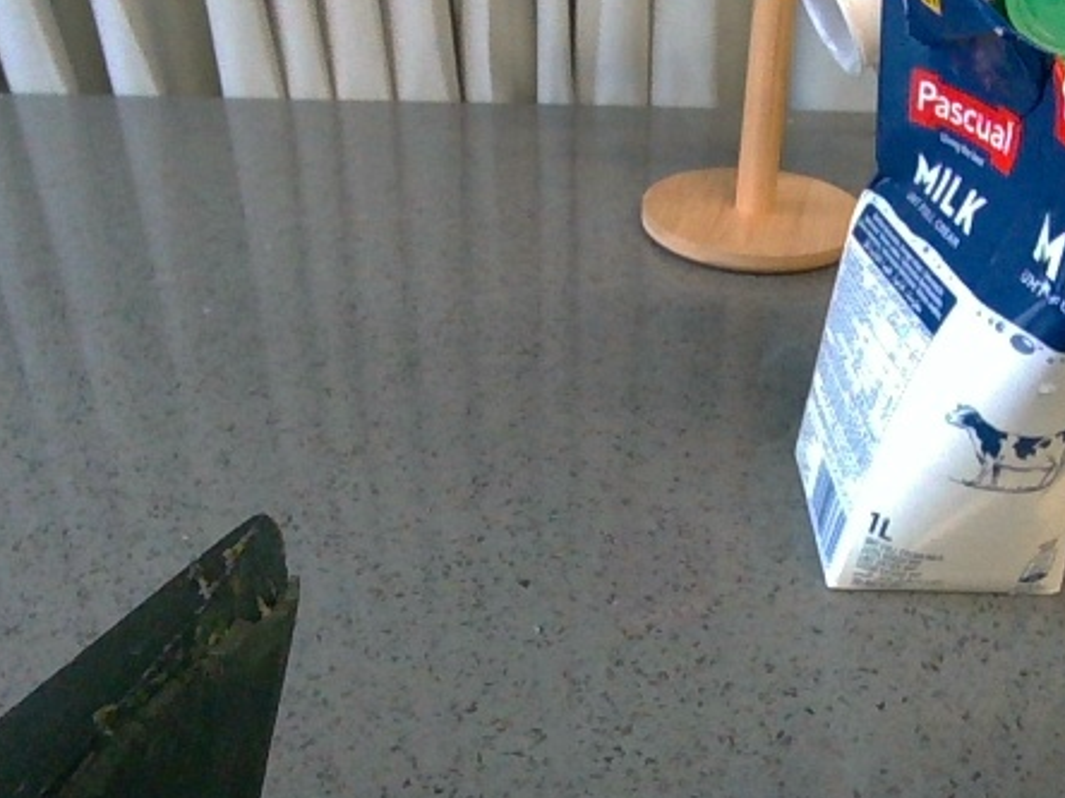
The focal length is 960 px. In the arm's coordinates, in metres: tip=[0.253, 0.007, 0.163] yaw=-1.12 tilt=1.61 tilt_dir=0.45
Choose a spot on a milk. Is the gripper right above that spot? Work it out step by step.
Milk: at (982, 269)
Going straight down, the gripper lands: below the image
Gap right in the image ≈ 0.093 m
Gap up in the image ≈ 0.142 m
Image right, in the arm's axes = (cos(yaw), sin(yaw)) = (cos(-1.12), sin(-1.12)) = (0.436, -0.900)
Image up, in the arm's axes = (-sin(yaw), cos(yaw)) = (0.900, 0.436)
Move = gap right × image right + gap up × image up = 0.093 × (0.436, -0.900) + 0.142 × (0.900, 0.436) = (0.168, -0.022) m
Target = tip + move = (0.253, 0.007) + (0.168, -0.022) = (0.421, -0.015) m
Length of the move = √(0.168² + (-0.022)²) = 0.169 m
Lined up (within 0.02 m)? 0.169 ≥ 0.02, so no
